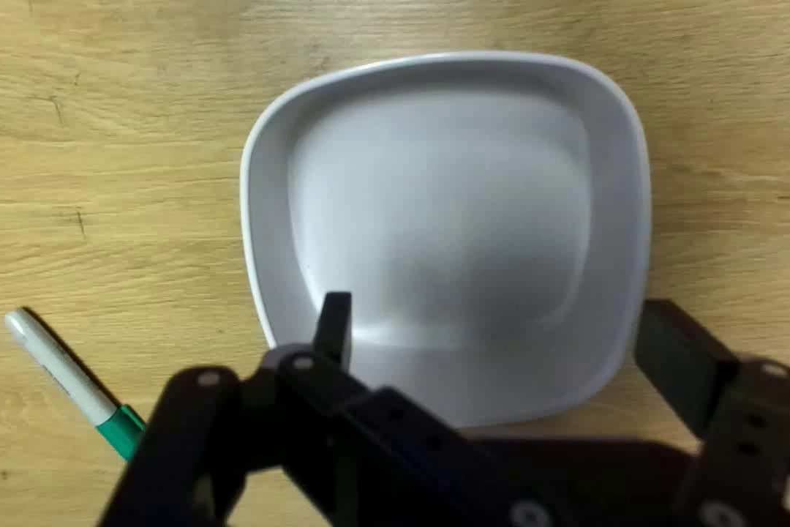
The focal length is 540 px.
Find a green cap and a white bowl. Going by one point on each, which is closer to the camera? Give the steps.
Green cap: at (121, 429), depth ≈ 34.9 cm
White bowl: at (446, 167), depth ≈ 28.6 cm
Compare the depths: 28.6 < 34.9
Closer to the camera: white bowl
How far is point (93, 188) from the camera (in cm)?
30.0
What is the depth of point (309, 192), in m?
0.30
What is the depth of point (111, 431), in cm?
34.8
